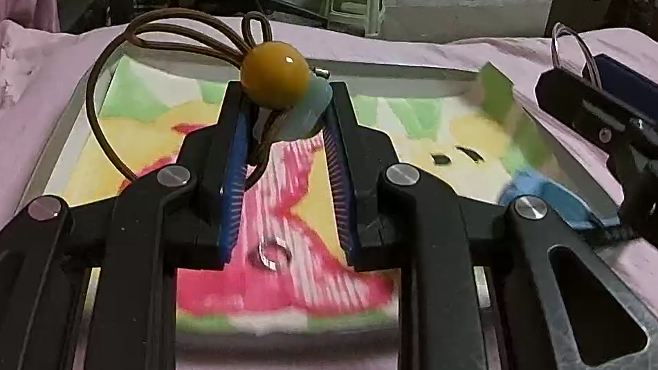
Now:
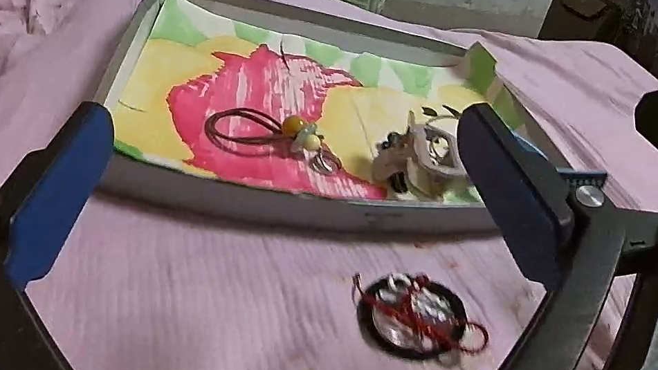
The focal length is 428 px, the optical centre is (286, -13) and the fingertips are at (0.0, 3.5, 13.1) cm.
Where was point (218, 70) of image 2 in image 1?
[179, 148]
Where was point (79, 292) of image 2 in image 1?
out of view
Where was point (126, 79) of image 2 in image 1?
[69, 174]
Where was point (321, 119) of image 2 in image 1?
[307, 197]
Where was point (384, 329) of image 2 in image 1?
out of view
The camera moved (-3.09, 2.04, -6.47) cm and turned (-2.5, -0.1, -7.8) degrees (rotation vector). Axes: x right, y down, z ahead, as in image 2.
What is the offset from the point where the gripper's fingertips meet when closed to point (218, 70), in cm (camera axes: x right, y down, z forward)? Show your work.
In image 1: (179, 148)
Lens distortion: too large to triangulate
Estimated depth ~ 34.2 cm
Right of the camera ~ -5.6 cm
Down from the camera ~ 6.8 cm
Offset = (right, down, depth) - fingertips = (-5.6, 6.8, 34.2) - (0.0, 3.5, 13.1) = (-5.6, 3.3, 21.1) cm
Between the fingers? no
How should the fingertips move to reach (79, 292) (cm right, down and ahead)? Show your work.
In image 1: out of view, so can't triangulate
Estimated depth ~ 13.2 cm
Right of the camera ~ -8.9 cm
Down from the camera ~ 13.1 cm
Offset = (right, down, depth) - fingertips = (-8.9, 13.1, 13.2) - (0.0, 3.5, 13.1) = (-8.9, 9.6, 0.1) cm
Between the fingers? no
